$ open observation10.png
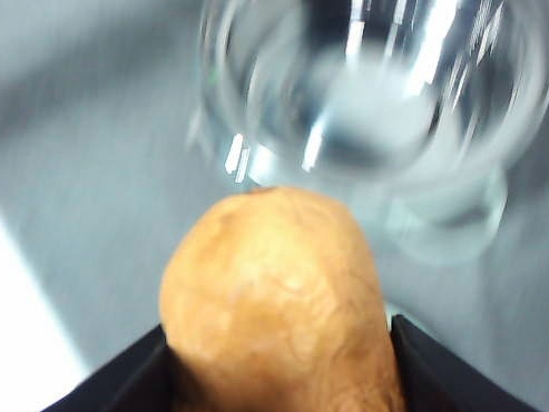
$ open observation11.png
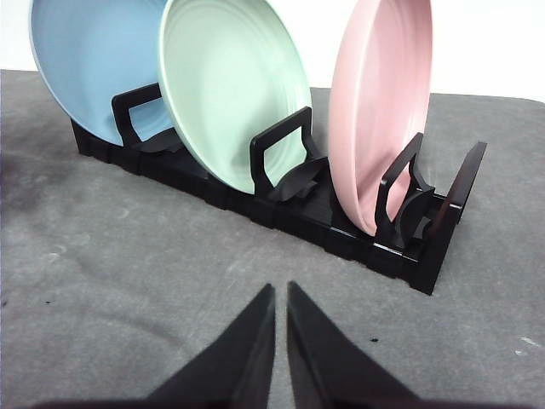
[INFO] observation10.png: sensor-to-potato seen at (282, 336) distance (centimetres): 9.5
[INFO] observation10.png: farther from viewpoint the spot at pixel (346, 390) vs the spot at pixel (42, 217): spot at pixel (42, 217)
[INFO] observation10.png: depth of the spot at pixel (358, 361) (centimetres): 9.7
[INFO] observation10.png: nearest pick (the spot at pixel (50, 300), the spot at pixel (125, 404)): spot at pixel (125, 404)
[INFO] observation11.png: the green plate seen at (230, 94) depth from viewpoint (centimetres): 37.1
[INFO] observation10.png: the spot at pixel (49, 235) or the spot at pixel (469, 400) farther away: spot at pixel (49, 235)
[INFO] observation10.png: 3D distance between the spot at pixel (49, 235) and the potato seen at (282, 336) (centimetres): 41.8
